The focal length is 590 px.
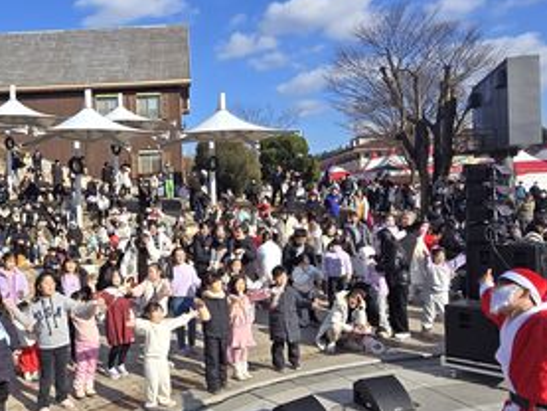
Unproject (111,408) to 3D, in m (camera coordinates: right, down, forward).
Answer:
(-1.78, 2.21, 6.34)

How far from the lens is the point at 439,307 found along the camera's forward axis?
397 inches

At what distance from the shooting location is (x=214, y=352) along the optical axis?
6.71 meters

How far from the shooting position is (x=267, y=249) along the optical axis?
412 inches

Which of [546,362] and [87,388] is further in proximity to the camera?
[87,388]

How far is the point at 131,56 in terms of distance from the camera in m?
33.9

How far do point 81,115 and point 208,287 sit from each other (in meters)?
10.8

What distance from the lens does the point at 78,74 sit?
32470 mm

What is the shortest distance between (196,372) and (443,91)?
17.7m

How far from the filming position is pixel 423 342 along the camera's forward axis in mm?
9272

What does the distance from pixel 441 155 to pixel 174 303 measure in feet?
46.7

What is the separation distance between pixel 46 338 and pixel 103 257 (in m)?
7.36

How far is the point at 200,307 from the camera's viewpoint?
21.4ft

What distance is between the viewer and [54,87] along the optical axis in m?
31.5

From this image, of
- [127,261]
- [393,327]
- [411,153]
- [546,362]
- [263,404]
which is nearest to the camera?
[546,362]

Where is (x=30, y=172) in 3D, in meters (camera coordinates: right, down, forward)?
(-9.46, -1.26, 21.83)

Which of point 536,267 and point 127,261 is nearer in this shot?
point 536,267

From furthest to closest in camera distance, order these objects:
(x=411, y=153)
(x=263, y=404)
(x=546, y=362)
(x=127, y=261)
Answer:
(x=411, y=153), (x=127, y=261), (x=263, y=404), (x=546, y=362)

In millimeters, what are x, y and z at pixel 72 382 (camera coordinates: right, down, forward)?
(-2465, 2163, 6992)

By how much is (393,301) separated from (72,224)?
8.98m

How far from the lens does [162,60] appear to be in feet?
110

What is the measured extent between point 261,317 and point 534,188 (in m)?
11.6
